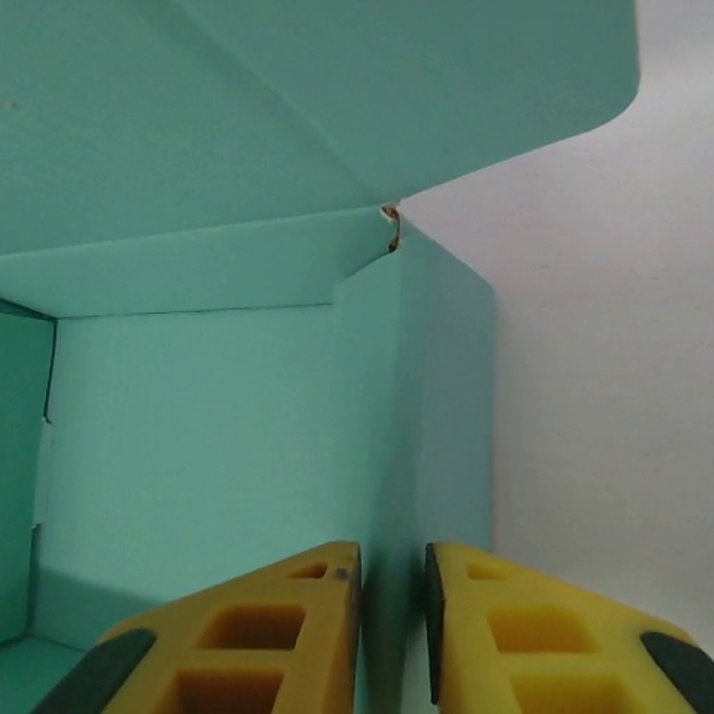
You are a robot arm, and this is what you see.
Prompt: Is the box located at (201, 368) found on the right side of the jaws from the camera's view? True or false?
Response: False.

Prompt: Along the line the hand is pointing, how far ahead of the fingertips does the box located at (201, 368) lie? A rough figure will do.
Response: Around 0.08 m.

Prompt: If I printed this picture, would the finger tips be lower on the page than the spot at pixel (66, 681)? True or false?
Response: False.

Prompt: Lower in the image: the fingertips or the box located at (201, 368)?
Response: The fingertips.

